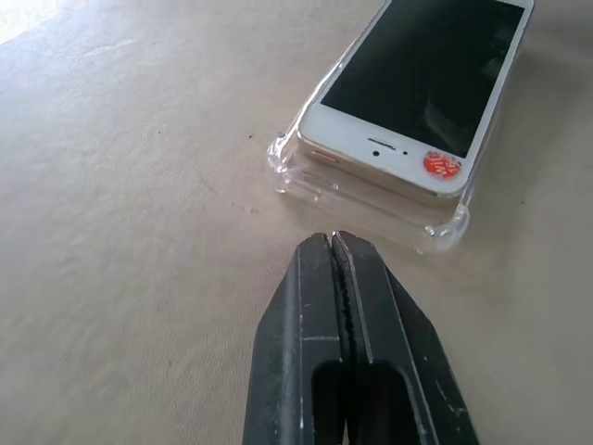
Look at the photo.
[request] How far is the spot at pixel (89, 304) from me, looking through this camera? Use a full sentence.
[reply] In camera coordinates, the spot at pixel (89, 304) has a depth of 9.1 centimeters.
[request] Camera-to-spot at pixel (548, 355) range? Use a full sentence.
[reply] The depth of the spot at pixel (548, 355) is 8.8 centimeters.
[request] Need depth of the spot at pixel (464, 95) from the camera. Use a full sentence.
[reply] The range from the camera to the spot at pixel (464, 95) is 12.3 centimeters.
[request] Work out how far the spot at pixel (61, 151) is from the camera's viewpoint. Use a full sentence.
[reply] From the lens, the spot at pixel (61, 151) is about 11.8 centimeters away.
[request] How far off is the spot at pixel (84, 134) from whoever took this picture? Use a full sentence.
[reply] The depth of the spot at pixel (84, 134) is 12.3 centimeters.
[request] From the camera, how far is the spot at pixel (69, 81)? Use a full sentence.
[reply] The z-distance from the camera to the spot at pixel (69, 81) is 13.8 centimeters.
